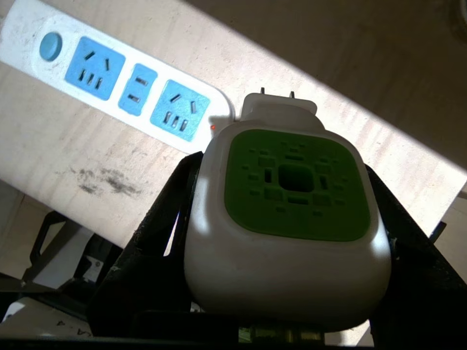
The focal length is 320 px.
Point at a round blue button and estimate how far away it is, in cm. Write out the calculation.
Pixel: (52, 40)
Endpoints: (44, 59), (57, 33)
Size in pixels = sqrt((57 - 44)^2 + (59 - 33)^2) = 29 px
Actual size: about 2.0 cm
Distance from the camera = focal length * actual size / size in pixels = 320 * 2.0 / 29 = 22.1 cm
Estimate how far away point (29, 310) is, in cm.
42.0
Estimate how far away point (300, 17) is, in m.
0.237
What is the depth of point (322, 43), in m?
0.239
